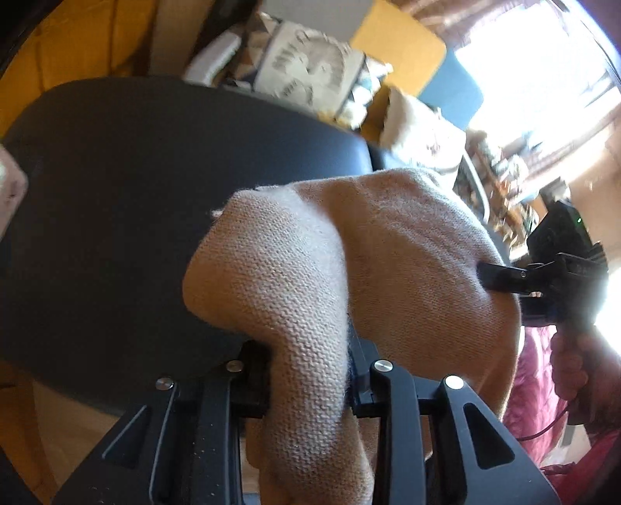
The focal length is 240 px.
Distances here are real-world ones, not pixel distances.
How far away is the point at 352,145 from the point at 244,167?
0.246 meters

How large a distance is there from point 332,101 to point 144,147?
65.3cm

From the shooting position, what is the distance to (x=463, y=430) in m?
0.045

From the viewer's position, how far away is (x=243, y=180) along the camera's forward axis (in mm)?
305

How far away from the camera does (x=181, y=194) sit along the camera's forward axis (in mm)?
260

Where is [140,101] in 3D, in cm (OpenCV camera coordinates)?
(-28.3, -27.2, 26.7)

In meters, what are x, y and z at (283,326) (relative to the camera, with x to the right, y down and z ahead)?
(-0.008, 0.022, 0.079)

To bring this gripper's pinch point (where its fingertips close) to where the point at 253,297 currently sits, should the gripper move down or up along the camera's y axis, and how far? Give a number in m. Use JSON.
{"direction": "up", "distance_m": 0.022}

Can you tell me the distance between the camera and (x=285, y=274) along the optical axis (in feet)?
0.289

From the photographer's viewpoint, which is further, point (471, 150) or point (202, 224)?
point (471, 150)

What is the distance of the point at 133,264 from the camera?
0.689 feet

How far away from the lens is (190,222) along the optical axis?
0.254 m

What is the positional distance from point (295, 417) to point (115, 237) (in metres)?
0.265

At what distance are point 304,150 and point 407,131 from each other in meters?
0.620

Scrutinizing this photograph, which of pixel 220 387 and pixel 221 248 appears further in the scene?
pixel 221 248

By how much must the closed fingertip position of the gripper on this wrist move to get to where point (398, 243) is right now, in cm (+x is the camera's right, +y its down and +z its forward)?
(5.5, -4.5, 0.5)

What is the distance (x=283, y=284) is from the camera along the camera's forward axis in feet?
0.281

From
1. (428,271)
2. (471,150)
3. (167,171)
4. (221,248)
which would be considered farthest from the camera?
(471,150)

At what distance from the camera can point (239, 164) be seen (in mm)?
310

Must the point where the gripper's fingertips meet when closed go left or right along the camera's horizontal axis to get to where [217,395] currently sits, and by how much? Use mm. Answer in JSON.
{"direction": "left", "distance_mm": 28}

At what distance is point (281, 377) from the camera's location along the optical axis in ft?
0.241

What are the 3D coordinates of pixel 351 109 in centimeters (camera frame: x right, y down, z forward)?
(16.0, -53.4, 71.9)

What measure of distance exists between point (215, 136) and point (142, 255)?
0.206 m

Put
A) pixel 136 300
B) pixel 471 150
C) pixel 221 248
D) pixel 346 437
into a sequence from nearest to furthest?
pixel 346 437
pixel 221 248
pixel 136 300
pixel 471 150

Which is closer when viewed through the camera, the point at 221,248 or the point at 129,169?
the point at 221,248

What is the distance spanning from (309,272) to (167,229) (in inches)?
8.64

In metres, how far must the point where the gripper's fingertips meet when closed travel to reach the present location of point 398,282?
0.057
